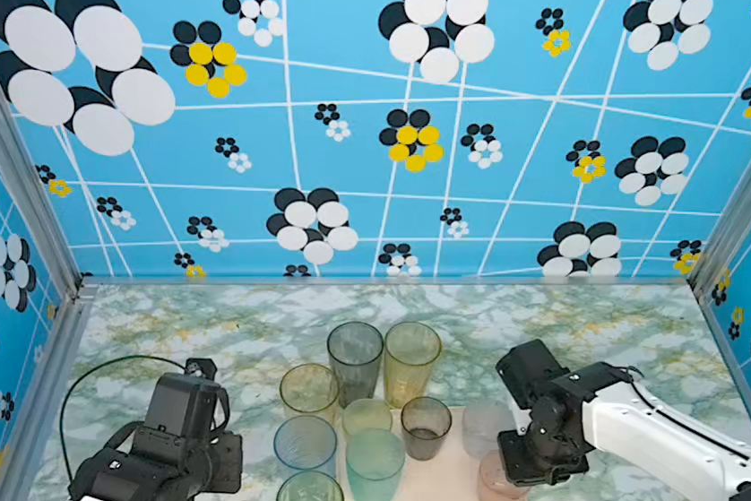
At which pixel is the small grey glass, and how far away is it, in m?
(426, 418), 0.996 m
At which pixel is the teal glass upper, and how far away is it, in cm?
(376, 467), 87.0 cm
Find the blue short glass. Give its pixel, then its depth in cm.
(302, 442), 93.3 cm
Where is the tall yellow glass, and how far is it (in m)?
(410, 361), 0.948 m
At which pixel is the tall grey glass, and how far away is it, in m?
(354, 363), 0.951 m
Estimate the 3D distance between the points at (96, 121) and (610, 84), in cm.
78.2
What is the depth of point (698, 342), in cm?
113.7
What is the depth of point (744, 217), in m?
1.110
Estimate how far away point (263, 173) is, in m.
1.101
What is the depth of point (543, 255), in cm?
123.4
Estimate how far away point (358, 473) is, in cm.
86.0
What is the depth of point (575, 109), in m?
1.007
